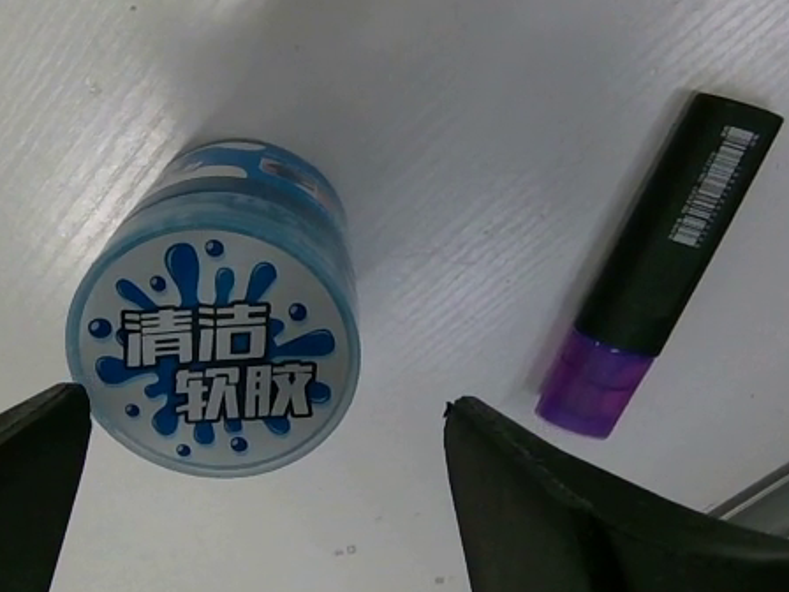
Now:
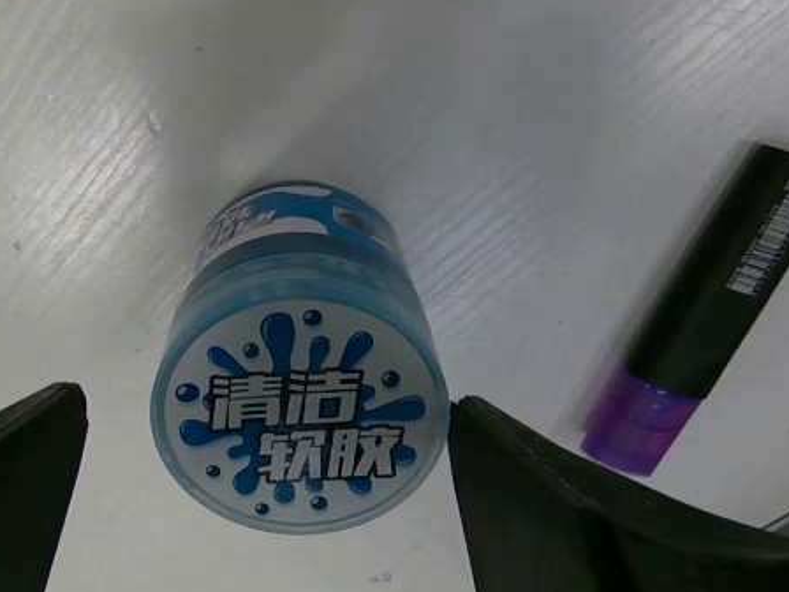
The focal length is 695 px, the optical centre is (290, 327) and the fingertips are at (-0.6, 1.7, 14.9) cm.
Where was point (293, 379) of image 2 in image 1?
[202, 313]
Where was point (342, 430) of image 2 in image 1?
[255, 367]
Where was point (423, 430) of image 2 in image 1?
[335, 366]
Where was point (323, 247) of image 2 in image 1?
[238, 188]
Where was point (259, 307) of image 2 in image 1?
[162, 238]
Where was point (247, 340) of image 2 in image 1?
[153, 273]
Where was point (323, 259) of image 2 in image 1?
[233, 197]
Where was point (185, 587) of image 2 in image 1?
[148, 558]
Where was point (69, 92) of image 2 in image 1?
[11, 54]
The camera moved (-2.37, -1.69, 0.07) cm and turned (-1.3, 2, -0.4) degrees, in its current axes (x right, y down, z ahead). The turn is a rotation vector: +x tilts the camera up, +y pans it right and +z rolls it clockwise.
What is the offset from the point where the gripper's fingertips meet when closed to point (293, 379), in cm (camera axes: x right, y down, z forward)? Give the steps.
Same point in image 1: (202, 313)
Lens distortion: small
Without the rotation = (202, 313) rotated by (1.3, -2, 0.4) degrees = (177, 296)
Parallax in x = 177 - 293 = -116 px
Pixels from centre = 177 - 290 = -113 px
Depth = (focal length * move right - pixels from centre * move ahead) / parallax = (695 * (-2.37) - (-113) * 0.07) / (-116) = (-1647.15 - (-7.91)) / (-116) = -1639.24 / (-116) = 14.1 cm
Right of the camera = (x - centre x) * depth / focal length = (293 - 290) * 14.1 / 695 = 0.1 cm
Down from the camera = (y - centre y) * depth / focal length = (379 - 327) * 14.1 / 695 = 1.1 cm
Offset = (right, down, depth) - fingertips = (0.1, 1.1, 14.1) - (-0.6, 1.7, 14.9) = (0.7, -0.6, -0.8) cm
Would closing now pinch that exact spot? maybe
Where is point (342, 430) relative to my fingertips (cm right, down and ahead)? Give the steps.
Same point in image 1: (255, 367)
Lens distortion: small
Without the rotation = (255, 367) rotated by (1.3, -2, 0.4) degrees = (230, 351)
Parallax in x = 230 - 342 = -112 px
Pixels from centre = 230 - 290 = -60 px
Depth = (focal length * move right - pixels from centre * move ahead) / parallax = (695 * (-2.37) - (-60) * 0.07) / (-112) = (-1647.15 - (-4.2)) / (-112) = -1642.95 / (-112) = 14.7 cm
Right of the camera = (x - centre x) * depth / focal length = (342 - 290) * 14.7 / 695 = 1.1 cm
Down from the camera = (y - centre y) * depth / focal length = (430 - 327) * 14.7 / 695 = 2.2 cm
Offset = (right, down, depth) - fingertips = (1.1, 2.2, 14.7) - (-0.6, 1.7, 14.9) = (1.7, 0.5, -0.2) cm
Would closing now pinch that exact spot? yes
